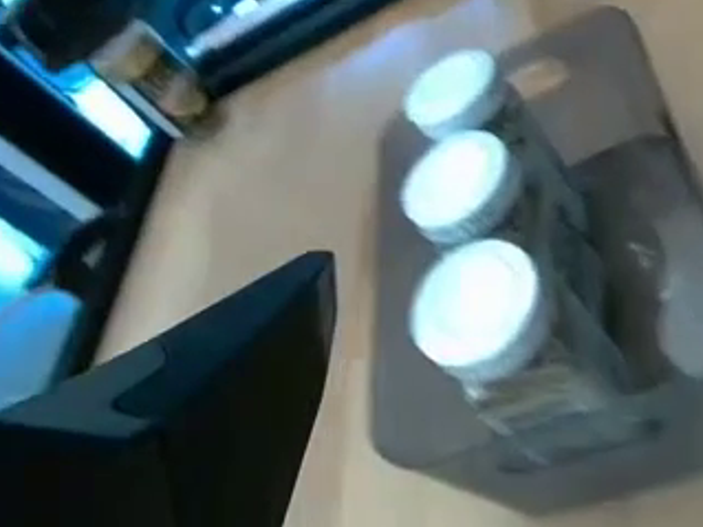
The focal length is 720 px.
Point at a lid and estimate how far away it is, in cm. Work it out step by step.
Position in the image: (479, 318)
Opposite edges: (417, 344), (538, 284)
Apparent span = √((538 − 417)² + (344 − 284)²) = 135 px
True span ≈ 4.3 cm
Distance = focal length × true span ÷ apparent span = 720 × 4.3 ÷ 135 = 22.9 cm
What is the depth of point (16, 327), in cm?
261.8
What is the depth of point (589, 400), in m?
0.232
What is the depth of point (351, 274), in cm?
44.1
